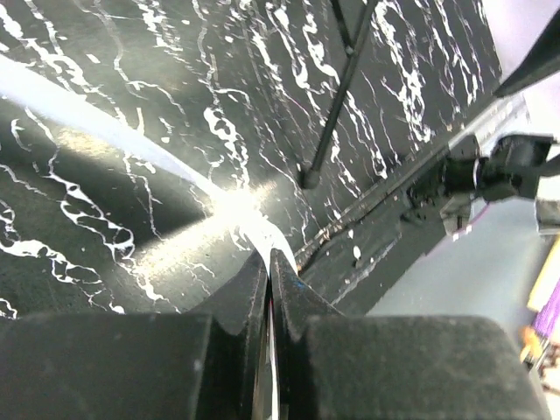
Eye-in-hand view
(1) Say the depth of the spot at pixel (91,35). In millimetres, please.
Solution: 313 millimetres
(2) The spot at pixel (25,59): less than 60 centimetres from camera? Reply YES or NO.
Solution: YES
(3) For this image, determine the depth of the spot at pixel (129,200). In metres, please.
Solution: 0.334 metres
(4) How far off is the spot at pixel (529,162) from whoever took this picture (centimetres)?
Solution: 44.1 centimetres
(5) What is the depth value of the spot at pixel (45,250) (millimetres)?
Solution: 301 millimetres
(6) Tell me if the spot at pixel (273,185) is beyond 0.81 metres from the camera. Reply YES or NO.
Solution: NO
